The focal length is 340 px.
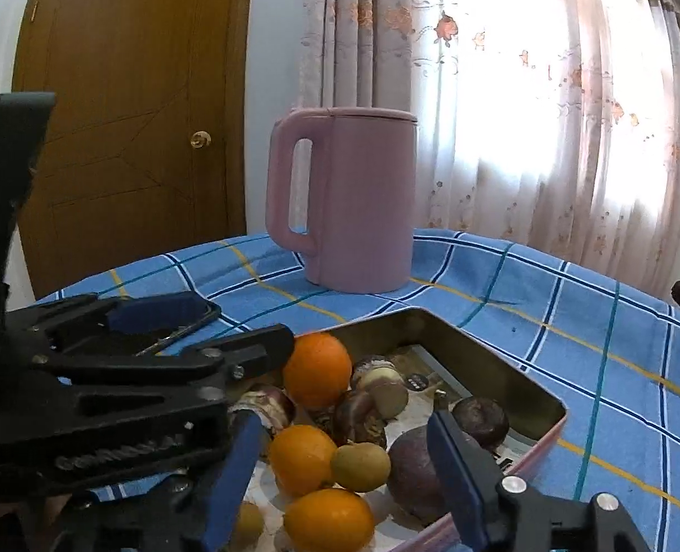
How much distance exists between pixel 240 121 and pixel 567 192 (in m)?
1.208

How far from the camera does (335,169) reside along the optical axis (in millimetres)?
362

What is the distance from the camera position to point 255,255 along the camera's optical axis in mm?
446

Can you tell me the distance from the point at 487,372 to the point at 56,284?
118.6 cm

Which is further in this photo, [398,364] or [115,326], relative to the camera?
[398,364]

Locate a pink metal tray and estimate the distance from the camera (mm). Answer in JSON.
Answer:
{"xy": [516, 384], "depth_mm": 188}

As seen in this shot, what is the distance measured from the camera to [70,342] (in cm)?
11.2

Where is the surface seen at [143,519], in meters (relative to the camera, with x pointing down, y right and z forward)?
(0.050, -0.043, 0.050)

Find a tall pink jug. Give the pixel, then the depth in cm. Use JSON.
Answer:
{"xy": [350, 202], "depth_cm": 37.1}

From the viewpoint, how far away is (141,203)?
35.57 inches

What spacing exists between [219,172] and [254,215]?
0.184 meters

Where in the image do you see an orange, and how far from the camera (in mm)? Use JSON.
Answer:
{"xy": [318, 369], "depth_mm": 186}

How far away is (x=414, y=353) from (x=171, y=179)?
3.099 feet

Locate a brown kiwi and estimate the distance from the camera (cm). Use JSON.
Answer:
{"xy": [361, 466], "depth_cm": 13.1}

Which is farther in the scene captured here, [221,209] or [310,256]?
[221,209]

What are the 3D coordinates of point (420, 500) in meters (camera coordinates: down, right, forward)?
(0.098, 0.036, 0.124)

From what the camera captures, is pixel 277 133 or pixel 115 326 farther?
pixel 277 133

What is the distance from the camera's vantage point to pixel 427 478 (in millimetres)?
124

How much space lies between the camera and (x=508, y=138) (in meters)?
1.056

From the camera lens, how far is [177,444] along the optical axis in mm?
72

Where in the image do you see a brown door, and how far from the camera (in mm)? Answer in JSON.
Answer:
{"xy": [128, 124], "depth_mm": 806}

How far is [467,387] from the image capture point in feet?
0.758
